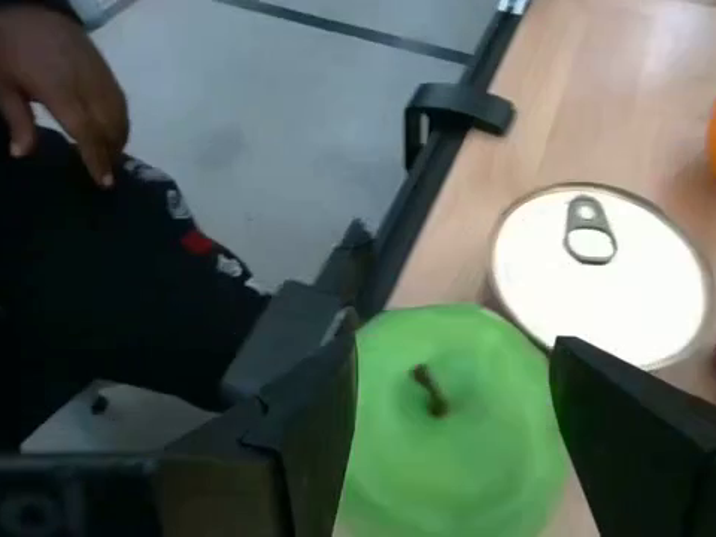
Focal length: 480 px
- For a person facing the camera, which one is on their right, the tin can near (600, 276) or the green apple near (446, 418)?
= the green apple
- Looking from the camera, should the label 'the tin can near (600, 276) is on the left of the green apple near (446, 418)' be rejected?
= yes
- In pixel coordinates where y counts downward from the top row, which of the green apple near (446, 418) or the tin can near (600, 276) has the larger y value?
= the green apple
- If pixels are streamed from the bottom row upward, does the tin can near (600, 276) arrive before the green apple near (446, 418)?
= no
